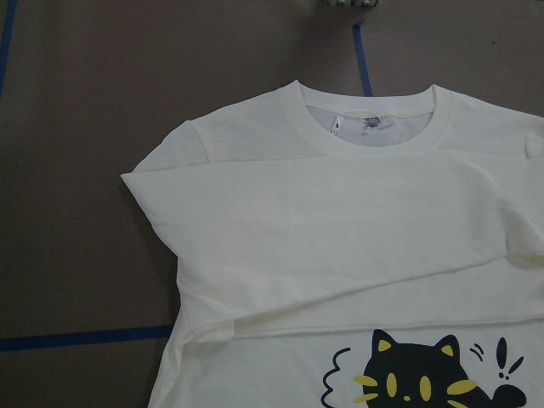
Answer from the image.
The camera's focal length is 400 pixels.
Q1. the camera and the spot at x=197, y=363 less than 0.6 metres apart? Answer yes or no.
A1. Yes

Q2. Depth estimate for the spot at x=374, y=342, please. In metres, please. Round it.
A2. Approx. 0.36 metres

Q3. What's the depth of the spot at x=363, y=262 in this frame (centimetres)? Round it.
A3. Approx. 38 centimetres

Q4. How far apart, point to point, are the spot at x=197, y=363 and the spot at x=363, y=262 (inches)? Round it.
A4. Approx. 7 inches

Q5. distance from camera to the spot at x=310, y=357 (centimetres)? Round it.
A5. Approx. 34 centimetres

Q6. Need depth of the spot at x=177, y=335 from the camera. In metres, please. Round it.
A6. Approx. 0.33 metres

